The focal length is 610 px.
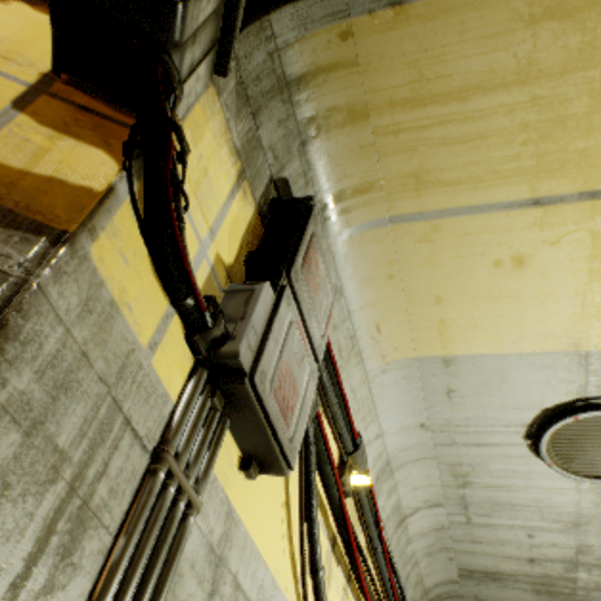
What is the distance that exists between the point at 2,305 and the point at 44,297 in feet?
0.35

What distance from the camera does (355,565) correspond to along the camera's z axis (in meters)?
3.48

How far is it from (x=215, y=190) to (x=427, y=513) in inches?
151

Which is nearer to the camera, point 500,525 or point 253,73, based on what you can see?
point 253,73

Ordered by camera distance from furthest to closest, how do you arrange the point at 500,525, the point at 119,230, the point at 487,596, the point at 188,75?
the point at 487,596 > the point at 500,525 > the point at 188,75 > the point at 119,230

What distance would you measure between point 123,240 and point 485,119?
6.42ft

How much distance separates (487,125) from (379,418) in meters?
2.11

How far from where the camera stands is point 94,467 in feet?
5.00

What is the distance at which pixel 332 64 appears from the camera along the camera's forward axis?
115 inches

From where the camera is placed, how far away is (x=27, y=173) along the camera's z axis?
164 centimetres

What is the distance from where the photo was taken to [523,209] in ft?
10.7

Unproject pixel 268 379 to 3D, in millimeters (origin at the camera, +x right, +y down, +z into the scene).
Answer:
(-124, 292, 2192)

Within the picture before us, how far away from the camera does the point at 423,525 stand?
5236 mm

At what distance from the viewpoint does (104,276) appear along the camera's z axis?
64.3 inches

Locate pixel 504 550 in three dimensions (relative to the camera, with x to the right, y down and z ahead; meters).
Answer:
(1.73, 2.17, 5.33)

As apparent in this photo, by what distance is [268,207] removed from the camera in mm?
2832

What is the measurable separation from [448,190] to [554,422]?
5.93 ft

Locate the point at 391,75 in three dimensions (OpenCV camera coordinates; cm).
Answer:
(40, -102, 294)

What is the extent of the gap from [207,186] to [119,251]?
650mm

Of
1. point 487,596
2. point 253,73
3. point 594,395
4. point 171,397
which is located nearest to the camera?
point 171,397

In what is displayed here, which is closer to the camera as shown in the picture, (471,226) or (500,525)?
(471,226)

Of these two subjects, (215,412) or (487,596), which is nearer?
(215,412)

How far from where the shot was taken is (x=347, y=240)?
3.47m
